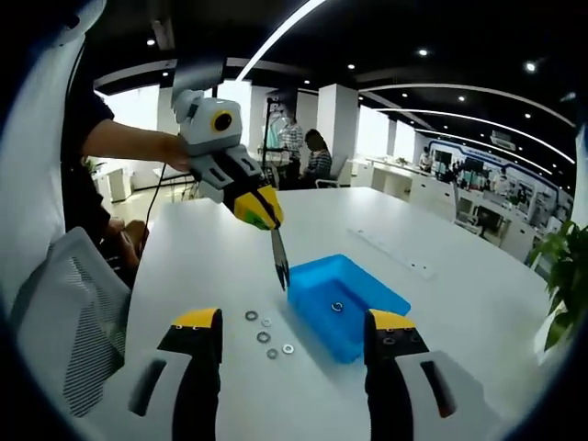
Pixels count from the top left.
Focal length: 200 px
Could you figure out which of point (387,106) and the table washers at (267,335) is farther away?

point (387,106)

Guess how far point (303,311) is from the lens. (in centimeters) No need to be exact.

26

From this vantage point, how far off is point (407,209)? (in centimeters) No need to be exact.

83

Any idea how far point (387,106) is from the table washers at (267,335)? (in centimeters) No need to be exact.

613

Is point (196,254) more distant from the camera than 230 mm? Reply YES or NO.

YES

